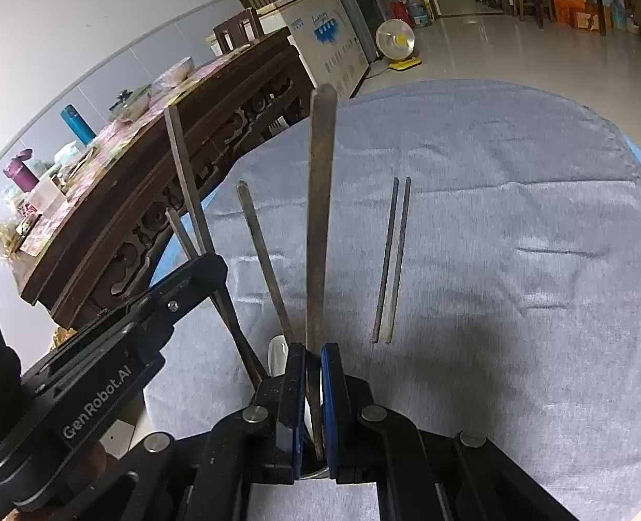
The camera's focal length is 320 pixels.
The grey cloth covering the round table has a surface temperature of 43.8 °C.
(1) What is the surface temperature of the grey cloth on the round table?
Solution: The grey cloth's surface temperature is 43.8 °C.
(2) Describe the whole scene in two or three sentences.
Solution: A black gripper reaches over a round table covered with a wrinkled grey cloth, where two thin sticks lie side by side and several long utensils stand upright near the jaws. To the left is a dark carved wooden piece of furniture with bottles and other household items on top. A shiny tiled floor and more household things are visible in the background.
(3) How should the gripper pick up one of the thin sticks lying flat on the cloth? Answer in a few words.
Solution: Pinch it gently near its middle
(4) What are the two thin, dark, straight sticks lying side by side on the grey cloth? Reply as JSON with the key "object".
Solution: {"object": "pair of chopsticks"}
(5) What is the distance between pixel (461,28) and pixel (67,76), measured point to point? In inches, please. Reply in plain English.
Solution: The estimated distance from pixel (67,76) to pixel (461,28) is 153.8 inches.
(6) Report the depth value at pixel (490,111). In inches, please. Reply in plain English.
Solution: Pixel (490,111) appears at a camera distance of 19.3 inches.
